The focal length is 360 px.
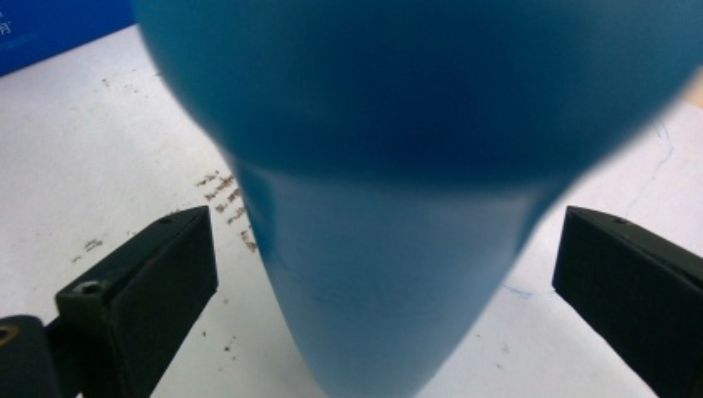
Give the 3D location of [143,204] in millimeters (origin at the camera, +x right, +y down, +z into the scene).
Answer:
(-119, 4, 206)

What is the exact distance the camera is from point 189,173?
21.8 cm

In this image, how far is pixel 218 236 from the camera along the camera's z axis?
0.635 feet

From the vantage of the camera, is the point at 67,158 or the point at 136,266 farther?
the point at 67,158

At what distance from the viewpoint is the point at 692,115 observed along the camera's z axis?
23.8 centimetres

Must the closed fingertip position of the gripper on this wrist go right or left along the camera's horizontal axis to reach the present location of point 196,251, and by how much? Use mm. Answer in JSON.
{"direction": "left", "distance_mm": 45}

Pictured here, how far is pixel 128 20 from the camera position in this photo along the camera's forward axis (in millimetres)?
305

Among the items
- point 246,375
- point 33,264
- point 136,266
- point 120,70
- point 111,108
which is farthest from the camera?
point 120,70

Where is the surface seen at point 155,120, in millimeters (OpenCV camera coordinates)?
(-134, -53, 244)

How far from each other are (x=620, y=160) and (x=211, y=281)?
0.790 feet

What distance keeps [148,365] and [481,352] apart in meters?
0.14

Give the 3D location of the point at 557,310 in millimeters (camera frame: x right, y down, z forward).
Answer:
(97, 53, 168)

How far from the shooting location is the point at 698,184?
0.677ft

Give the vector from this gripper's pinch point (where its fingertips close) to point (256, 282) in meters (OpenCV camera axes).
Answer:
(-0.056, 0.035, 0.066)

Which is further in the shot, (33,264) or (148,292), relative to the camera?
(33,264)

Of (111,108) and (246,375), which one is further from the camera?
(111,108)

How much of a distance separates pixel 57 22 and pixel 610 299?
37.8 cm

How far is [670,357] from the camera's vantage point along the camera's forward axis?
65 millimetres

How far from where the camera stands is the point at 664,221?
7.63 inches

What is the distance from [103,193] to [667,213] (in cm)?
32.0

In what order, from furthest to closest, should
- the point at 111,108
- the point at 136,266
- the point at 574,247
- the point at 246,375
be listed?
the point at 111,108 → the point at 246,375 → the point at 574,247 → the point at 136,266

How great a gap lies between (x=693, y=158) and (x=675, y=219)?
0.175ft

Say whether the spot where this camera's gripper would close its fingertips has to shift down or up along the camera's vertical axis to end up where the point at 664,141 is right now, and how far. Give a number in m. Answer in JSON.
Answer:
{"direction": "up", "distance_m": 0.042}

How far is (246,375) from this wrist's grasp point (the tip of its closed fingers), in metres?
0.10

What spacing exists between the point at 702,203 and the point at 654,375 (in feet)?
0.64

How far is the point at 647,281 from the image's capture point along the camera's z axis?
0.225 feet

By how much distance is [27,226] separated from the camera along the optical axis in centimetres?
19.9
